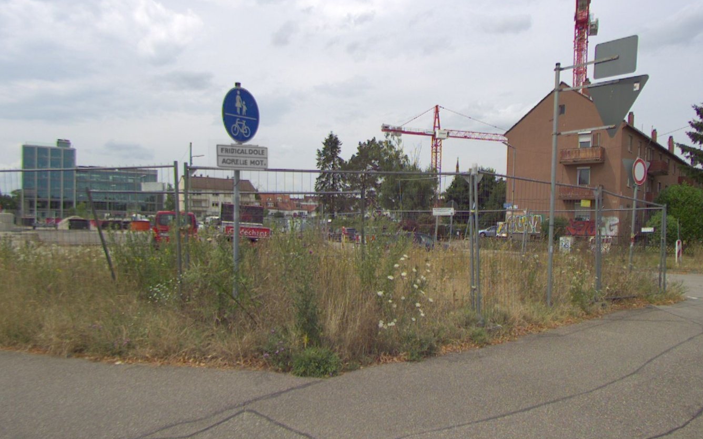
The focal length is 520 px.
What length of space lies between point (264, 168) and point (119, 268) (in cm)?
239

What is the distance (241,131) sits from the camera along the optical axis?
6.18 metres

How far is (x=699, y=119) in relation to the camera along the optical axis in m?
44.4

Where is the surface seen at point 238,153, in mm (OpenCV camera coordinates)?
(-1280, -717, 5951)

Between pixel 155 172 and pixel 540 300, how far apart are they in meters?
5.45

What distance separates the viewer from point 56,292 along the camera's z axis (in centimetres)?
659

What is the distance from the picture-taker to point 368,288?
6313 millimetres

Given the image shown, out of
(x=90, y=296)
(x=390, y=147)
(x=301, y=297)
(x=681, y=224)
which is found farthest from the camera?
(x=390, y=147)

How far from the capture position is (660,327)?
7019 mm

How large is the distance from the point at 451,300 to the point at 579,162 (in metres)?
39.4

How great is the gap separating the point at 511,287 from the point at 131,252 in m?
5.56

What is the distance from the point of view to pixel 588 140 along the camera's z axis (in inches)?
1802

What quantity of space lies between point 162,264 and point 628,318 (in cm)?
659

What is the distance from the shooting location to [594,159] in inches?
1608

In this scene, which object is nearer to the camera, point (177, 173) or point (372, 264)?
point (177, 173)

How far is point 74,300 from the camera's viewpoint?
629 cm

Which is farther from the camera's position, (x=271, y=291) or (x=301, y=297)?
(x=271, y=291)

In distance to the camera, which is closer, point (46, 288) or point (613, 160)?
point (46, 288)

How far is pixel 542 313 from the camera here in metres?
7.15

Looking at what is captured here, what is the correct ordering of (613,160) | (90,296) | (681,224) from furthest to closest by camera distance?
(613,160)
(681,224)
(90,296)

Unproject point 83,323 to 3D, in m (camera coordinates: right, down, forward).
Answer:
(-2.79, 1.04, 5.48)

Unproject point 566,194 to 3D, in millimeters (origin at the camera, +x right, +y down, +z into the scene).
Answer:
(17135, -1932, 41151)

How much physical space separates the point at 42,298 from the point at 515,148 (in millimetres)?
34873
